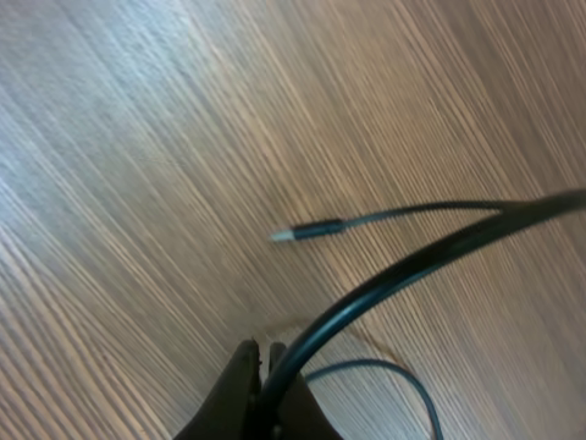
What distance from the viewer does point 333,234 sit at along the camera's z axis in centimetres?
21.8

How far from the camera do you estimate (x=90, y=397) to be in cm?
20.7

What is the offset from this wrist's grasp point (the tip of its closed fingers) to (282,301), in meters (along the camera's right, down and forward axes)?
(0.001, 0.011, 0.124)

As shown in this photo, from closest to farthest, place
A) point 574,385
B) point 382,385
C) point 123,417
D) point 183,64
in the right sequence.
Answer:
point 183,64 → point 123,417 → point 382,385 → point 574,385

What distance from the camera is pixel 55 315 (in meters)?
0.196

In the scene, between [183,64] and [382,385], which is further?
[382,385]

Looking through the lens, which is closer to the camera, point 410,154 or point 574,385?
point 410,154

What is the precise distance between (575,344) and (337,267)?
16.8 cm

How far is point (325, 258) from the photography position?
21.9 cm

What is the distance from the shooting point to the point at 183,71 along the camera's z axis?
18.9cm

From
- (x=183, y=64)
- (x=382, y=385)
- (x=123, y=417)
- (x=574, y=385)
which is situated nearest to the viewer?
(x=183, y=64)

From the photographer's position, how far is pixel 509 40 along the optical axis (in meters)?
0.219

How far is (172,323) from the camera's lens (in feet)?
0.685

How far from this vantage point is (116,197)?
19.3 cm

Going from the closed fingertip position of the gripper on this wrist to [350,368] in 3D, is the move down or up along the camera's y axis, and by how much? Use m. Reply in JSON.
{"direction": "down", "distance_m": 0.053}

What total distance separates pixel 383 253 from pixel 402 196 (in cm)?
3.3

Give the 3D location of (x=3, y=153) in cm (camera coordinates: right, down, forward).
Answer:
(-13.9, -3.2, 17.9)

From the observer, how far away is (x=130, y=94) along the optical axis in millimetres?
186

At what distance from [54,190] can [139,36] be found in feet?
0.280

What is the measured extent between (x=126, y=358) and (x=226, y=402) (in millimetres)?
170

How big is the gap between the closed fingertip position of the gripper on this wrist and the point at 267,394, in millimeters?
25

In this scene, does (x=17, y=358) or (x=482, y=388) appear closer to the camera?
(x=17, y=358)

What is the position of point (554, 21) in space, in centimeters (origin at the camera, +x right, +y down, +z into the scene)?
(14.1, -10.7, 22.2)

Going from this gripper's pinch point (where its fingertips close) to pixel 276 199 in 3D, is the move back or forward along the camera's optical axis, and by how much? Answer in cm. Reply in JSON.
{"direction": "forward", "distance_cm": 11.4}

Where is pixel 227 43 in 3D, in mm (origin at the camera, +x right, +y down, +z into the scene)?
(-32, -86, 191)

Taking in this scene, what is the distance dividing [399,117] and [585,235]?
0.139 m

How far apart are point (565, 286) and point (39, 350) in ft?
1.004
